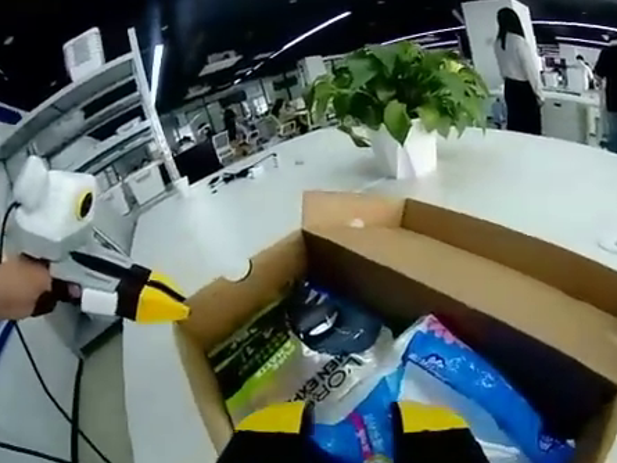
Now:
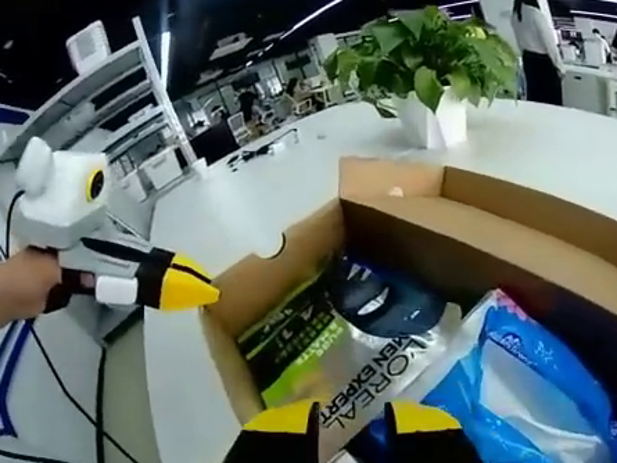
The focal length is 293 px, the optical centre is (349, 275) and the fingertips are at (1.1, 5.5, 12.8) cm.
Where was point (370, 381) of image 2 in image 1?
[313, 392]
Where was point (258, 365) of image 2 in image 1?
[224, 377]
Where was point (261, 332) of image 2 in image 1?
[228, 347]
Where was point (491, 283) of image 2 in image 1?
[425, 309]
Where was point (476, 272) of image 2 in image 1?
[413, 300]
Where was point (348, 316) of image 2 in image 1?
[301, 336]
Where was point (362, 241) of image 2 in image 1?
[321, 269]
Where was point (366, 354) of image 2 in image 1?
[312, 368]
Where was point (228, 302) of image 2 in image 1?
[199, 319]
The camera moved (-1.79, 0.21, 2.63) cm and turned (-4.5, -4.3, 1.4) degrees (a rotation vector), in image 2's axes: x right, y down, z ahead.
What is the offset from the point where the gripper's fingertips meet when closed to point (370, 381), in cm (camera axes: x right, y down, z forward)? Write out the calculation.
Match in image 1: (313, 392)
Lens distortion: too large to triangulate
Depth ≈ 14.1 cm
Right of the camera ≈ 1.1 cm
Down from the camera ≈ 5.4 cm
From the fingertips = (right, down, depth) - fingertips = (1.1, 5.4, 14.1) - (1.1, 5.5, 12.8) = (0.0, -0.1, 1.3) cm
Between the fingers? maybe
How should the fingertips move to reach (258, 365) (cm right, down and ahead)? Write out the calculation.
Match in image 1: (224, 377)
Lens distortion: too large to triangulate
Depth ≈ 20.9 cm
Right of the camera ≈ -6.9 cm
Down from the camera ≈ 6.9 cm
From the fingertips = (right, down, depth) - fingertips = (-6.9, 6.9, 20.9) - (1.1, 5.5, 12.8) = (-8.0, 1.4, 8.1) cm
Between the fingers? no
